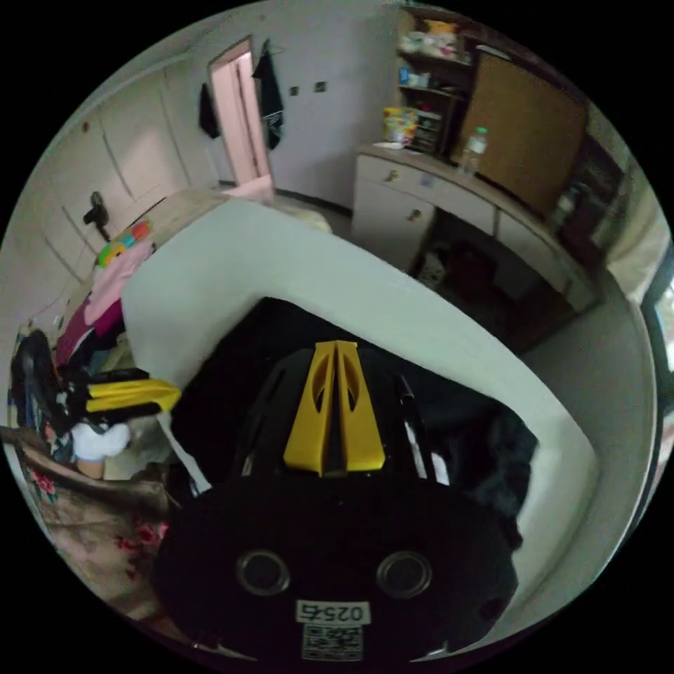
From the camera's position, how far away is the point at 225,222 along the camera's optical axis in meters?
0.42

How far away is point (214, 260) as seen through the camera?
1.158 feet

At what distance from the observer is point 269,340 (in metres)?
0.26

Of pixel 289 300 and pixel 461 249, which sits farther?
pixel 461 249

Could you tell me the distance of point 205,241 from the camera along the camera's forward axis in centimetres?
38.7

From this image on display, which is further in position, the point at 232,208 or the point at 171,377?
the point at 232,208

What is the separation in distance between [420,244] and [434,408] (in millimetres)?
1001

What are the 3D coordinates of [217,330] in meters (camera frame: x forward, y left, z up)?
(0.281, 0.196, 0.021)

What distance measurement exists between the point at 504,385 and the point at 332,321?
301 millimetres

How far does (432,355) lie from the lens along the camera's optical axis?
27.4cm

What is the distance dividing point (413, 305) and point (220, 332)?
315 millimetres

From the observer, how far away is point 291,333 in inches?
10.42

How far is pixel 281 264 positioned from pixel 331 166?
5.352ft

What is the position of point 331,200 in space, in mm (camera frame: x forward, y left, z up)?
(1587, 84, 1352)

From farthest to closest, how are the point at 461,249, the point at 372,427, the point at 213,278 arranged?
the point at 461,249 → the point at 213,278 → the point at 372,427

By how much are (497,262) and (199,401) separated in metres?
1.77

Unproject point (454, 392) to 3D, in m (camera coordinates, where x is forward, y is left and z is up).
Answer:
(0.251, -0.165, -0.070)

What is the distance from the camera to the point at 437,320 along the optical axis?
0.979 ft

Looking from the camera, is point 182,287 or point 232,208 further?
point 232,208

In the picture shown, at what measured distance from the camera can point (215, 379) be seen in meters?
0.24

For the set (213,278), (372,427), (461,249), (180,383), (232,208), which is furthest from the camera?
(461,249)

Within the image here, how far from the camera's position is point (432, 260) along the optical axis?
3.824 ft

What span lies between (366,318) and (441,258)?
127.2cm
